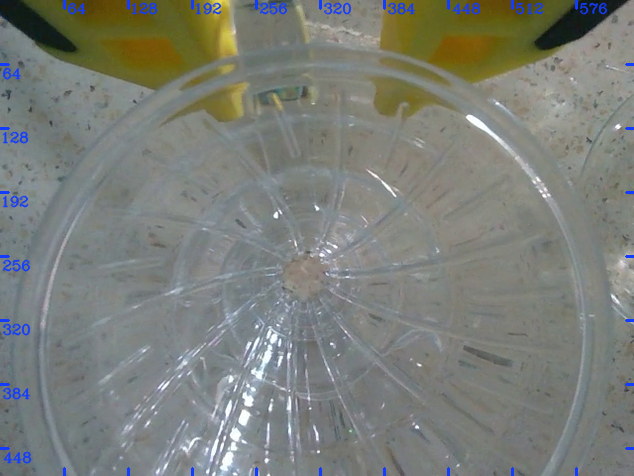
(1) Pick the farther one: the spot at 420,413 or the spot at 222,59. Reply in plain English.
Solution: The spot at 420,413, it's more distant.
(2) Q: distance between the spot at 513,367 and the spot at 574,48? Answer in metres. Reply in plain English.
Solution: The distance is about 0.130 m.
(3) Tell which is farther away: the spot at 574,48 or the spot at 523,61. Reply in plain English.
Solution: The spot at 574,48.
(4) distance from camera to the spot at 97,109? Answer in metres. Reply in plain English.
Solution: The spot at 97,109 sits about 0.140 m away.
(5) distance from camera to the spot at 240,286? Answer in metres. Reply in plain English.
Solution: 0.146 m or so.
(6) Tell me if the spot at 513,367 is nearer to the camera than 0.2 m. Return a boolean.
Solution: True
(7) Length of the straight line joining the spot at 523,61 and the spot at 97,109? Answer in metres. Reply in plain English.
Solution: Best guess: 0.137 m.
